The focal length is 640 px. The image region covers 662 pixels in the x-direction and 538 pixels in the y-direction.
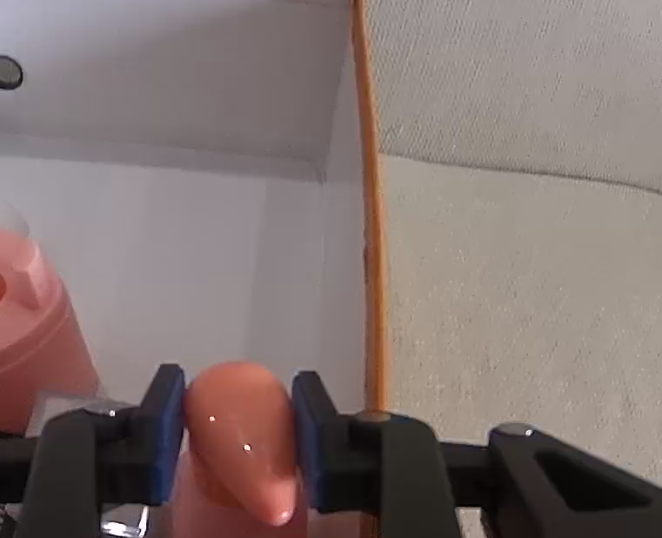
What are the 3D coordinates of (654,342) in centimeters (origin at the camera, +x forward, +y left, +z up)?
(32.1, -17.5, -4.0)

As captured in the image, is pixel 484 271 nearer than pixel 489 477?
No

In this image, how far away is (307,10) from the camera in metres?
0.28

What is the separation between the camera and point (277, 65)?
0.30 meters

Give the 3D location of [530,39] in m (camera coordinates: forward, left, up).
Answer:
(0.365, -0.123, 0.134)

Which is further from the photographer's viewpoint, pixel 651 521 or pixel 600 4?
pixel 600 4

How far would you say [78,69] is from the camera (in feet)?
0.99

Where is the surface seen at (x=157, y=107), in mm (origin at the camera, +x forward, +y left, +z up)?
(320, 87, 83)

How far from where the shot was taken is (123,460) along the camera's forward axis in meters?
0.09

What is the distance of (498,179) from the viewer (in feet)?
1.29

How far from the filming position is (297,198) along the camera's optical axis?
32.8cm

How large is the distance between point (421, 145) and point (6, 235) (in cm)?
26.9

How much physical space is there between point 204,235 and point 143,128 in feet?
0.25

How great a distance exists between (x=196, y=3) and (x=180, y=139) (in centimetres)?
8.2

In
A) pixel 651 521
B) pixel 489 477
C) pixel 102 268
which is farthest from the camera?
pixel 102 268

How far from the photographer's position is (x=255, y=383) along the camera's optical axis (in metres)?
0.13

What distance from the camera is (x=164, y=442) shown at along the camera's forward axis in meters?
0.10

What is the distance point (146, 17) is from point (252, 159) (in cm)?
9.5

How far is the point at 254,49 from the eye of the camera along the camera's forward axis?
29.3 centimetres

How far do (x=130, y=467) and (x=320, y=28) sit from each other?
0.24 m

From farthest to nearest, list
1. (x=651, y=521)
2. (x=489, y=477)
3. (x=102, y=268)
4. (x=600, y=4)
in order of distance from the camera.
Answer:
1. (x=600, y=4)
2. (x=102, y=268)
3. (x=489, y=477)
4. (x=651, y=521)

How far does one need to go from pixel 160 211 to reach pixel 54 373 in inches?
4.82

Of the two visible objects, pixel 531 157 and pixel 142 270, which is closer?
pixel 142 270
